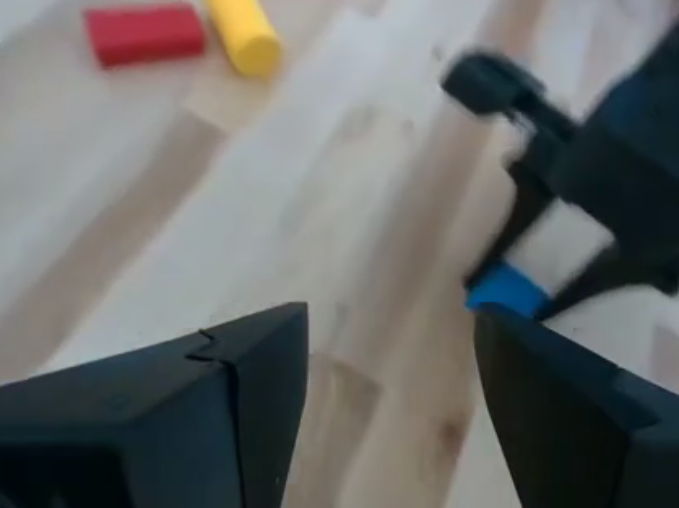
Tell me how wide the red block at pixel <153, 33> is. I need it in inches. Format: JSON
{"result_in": 1.2}
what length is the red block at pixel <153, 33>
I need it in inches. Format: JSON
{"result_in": 2.4}
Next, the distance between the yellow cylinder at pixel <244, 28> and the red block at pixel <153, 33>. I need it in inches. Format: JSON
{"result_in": 2.0}
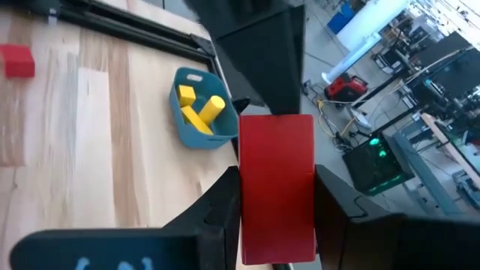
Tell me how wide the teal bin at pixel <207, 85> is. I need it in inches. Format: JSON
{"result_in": 4.7}
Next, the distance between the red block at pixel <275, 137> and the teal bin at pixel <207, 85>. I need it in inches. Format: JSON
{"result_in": 17.4}
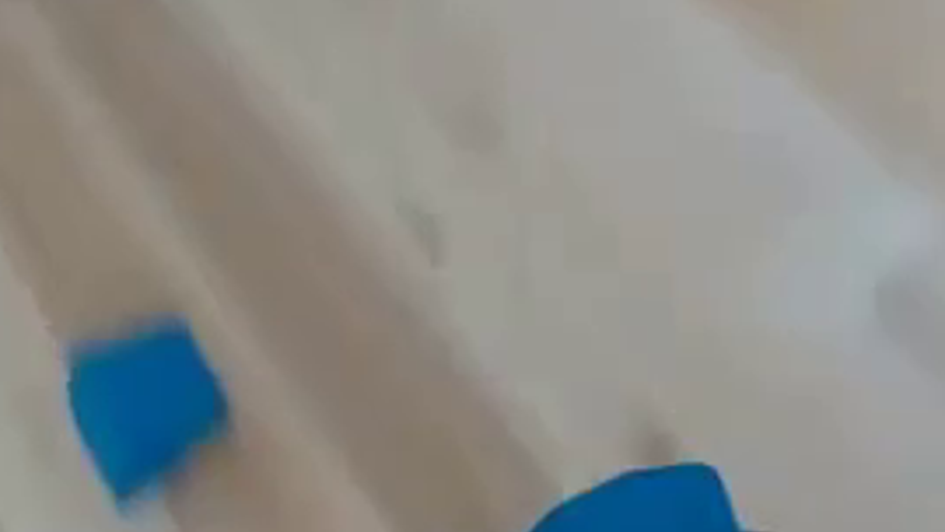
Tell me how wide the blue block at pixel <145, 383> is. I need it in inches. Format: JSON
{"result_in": 1.3}
